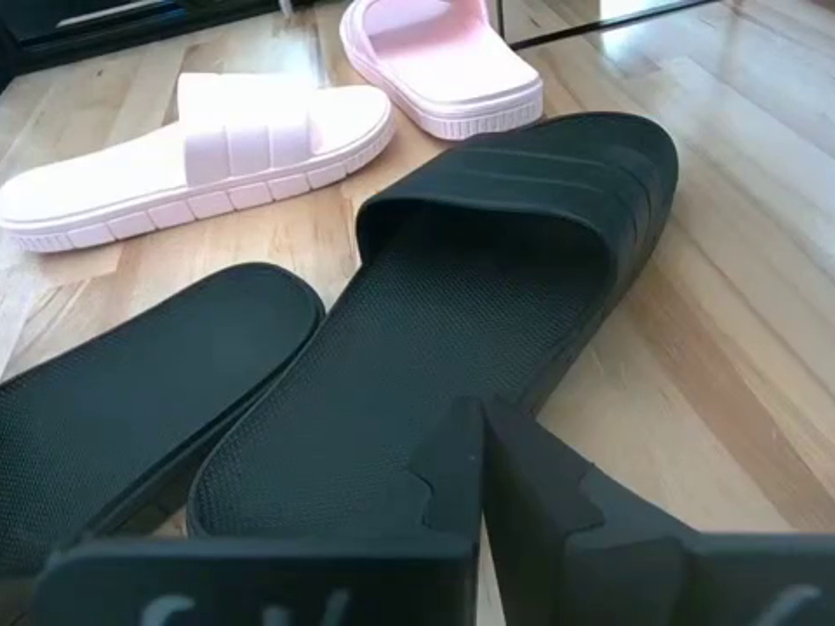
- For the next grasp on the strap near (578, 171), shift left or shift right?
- Going by the photo, right.
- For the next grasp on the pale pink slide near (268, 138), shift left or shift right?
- Going by the photo, left.
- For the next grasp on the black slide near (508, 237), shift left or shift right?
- Going by the photo, right.
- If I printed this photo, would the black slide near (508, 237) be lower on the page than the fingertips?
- Nope.
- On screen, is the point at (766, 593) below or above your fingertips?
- The point at (766, 593) appears below the fingertips in the photo.
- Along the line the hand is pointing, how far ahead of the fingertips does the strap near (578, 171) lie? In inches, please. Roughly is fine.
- 5 in in the pointing direction.
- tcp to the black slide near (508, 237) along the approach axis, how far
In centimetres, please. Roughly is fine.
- 14 cm or so.
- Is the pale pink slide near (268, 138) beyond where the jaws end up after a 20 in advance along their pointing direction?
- Nope.
